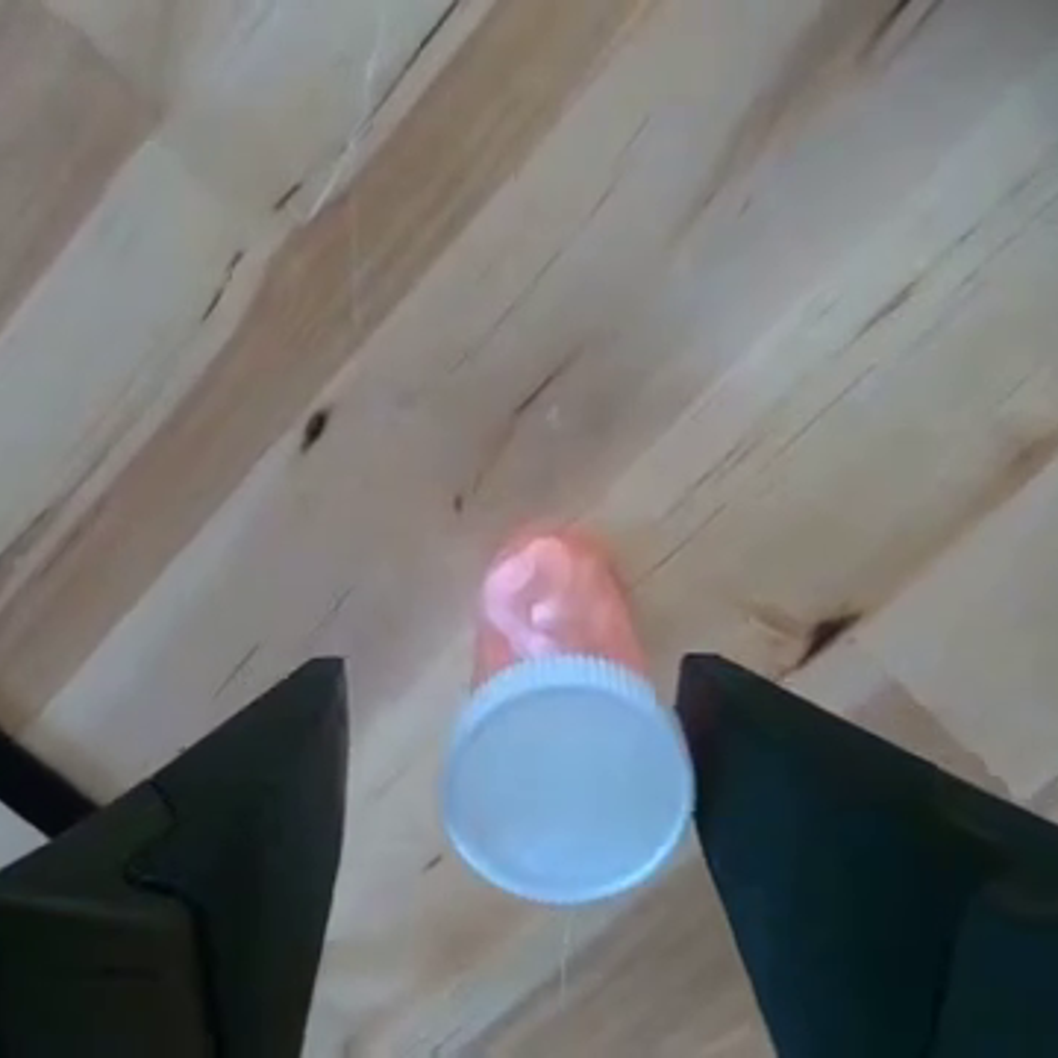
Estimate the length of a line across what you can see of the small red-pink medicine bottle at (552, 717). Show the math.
Actual size ≈ 2.2 cm
Opposite edges: (459, 717), (674, 717)
Size in pixels = 674 - 459 = 215 px
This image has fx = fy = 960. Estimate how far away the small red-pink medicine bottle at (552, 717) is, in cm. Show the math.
Distance from the camera = focal length * actual size / size in pixels = 960 * 2.2 / 215 = 9.8 cm
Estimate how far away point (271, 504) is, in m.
0.158
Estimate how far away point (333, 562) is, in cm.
16.0
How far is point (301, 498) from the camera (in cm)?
15.8
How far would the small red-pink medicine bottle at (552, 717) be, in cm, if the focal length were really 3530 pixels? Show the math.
Distance from the camera = focal length * actual size / size in pixels = 3530 * 2.2 / 215 = 36.1 cm
